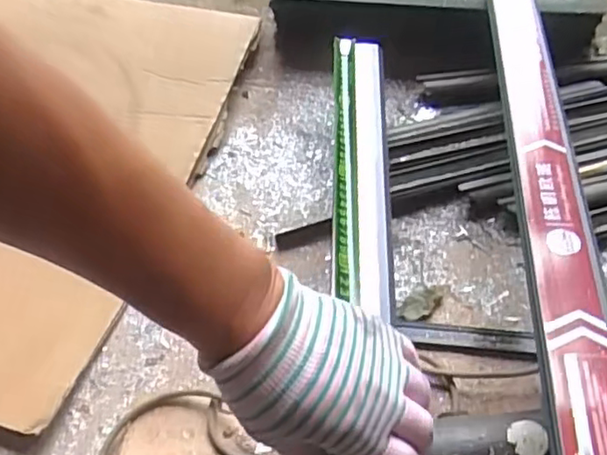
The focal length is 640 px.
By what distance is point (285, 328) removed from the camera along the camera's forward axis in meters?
0.36

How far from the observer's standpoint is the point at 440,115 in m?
0.71

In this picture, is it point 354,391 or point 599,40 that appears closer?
point 354,391

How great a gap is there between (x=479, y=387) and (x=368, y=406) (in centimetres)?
21.0

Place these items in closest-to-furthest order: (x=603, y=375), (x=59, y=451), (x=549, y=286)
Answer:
(x=603, y=375) → (x=549, y=286) → (x=59, y=451)

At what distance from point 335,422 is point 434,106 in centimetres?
46.5

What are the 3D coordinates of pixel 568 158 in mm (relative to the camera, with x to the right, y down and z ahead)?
(203, -53, 477)

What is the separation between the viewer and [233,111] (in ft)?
2.52

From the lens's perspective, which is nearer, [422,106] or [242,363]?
[242,363]

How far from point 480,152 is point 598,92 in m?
0.16

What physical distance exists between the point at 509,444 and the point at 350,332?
15.9 centimetres

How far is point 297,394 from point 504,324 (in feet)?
0.93

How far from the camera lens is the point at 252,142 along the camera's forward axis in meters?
0.73

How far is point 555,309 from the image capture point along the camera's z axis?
1.273 feet

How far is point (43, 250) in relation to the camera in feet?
1.05

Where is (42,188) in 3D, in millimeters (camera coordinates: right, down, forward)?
(-118, -18, 296)

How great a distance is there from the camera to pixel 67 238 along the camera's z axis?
315mm

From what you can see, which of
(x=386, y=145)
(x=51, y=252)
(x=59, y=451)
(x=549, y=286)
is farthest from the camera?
(x=386, y=145)

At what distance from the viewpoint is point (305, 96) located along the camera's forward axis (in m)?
0.76

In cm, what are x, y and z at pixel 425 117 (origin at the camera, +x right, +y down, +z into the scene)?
(13.8, -12.5, 71.4)

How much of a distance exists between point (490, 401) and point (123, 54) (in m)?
0.59

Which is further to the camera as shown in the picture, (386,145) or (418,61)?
(418,61)

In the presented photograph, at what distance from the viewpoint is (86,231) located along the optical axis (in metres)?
0.31
